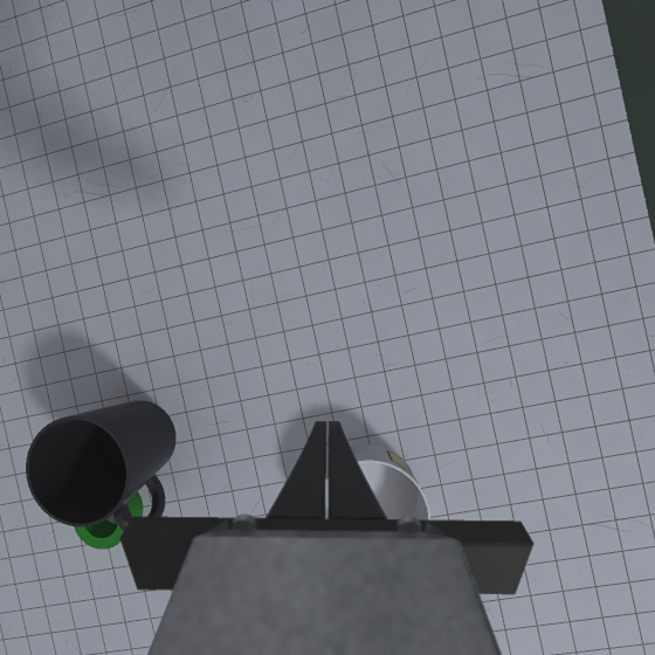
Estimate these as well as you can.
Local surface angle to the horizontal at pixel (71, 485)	85°
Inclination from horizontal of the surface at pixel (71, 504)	86°
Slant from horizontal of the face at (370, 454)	87°
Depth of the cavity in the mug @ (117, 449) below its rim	6.3 cm
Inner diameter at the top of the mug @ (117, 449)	7.3 cm
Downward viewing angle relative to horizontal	85°
